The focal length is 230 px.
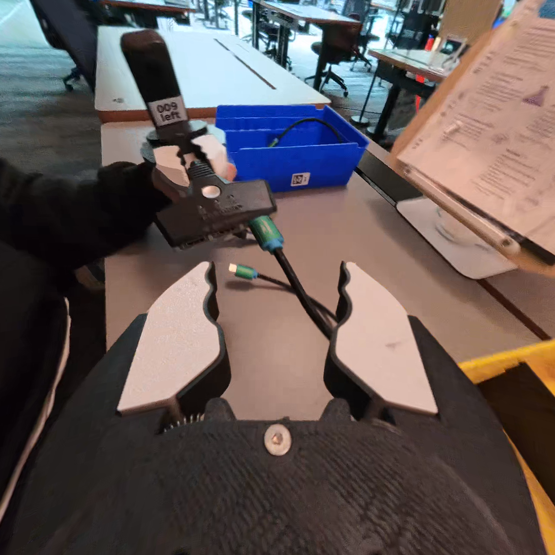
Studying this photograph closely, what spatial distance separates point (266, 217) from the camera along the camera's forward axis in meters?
0.192

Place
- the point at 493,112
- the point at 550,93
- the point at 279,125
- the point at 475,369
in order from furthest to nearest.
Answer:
the point at 279,125
the point at 493,112
the point at 550,93
the point at 475,369

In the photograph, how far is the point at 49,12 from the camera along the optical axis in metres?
0.799

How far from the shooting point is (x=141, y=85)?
24.9 cm

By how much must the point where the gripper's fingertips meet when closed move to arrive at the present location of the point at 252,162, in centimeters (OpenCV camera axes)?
(-4.7, -20.7, 29.3)

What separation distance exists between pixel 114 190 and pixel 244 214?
0.837ft

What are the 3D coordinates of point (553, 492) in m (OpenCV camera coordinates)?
(0.275, 0.214, 0.232)

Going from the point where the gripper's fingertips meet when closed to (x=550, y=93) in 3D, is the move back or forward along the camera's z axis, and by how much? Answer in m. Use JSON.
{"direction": "forward", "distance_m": 0.163}

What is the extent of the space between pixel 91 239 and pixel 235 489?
0.414 m

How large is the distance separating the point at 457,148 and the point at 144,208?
501mm

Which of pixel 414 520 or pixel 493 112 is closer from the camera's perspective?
pixel 414 520

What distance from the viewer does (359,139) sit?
1.677 feet

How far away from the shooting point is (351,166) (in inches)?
20.60

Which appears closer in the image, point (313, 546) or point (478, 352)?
point (313, 546)

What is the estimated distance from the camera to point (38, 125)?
2038 mm

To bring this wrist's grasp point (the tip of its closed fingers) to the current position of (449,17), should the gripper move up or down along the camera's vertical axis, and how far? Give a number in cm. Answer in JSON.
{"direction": "up", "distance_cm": 156.0}

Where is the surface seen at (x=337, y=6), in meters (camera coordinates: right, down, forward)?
(1.054, -4.791, 4.112)

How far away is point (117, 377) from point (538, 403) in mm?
366

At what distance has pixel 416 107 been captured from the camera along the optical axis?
235.4 cm

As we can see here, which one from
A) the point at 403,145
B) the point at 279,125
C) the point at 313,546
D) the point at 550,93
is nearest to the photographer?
the point at 313,546

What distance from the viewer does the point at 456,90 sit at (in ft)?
1.256

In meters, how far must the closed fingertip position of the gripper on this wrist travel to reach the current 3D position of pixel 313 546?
0.119

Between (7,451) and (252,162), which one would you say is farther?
(252,162)

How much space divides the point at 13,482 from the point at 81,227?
0.294m

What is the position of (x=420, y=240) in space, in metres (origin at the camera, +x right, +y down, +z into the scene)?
(0.291, -0.076, 0.473)

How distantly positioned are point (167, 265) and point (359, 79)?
17.209ft

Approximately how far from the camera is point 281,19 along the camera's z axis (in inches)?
109.57
